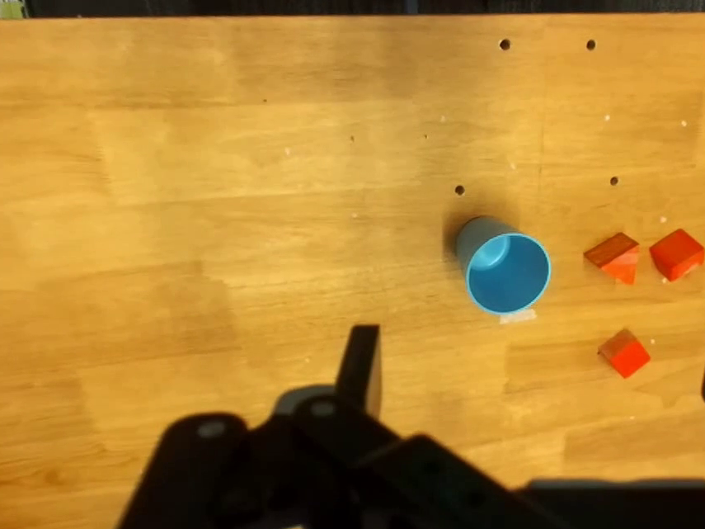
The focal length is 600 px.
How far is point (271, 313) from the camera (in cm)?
59.2
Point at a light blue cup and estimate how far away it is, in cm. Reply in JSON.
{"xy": [506, 266], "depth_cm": 60.1}
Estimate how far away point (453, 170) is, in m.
0.572
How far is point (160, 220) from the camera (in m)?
0.538
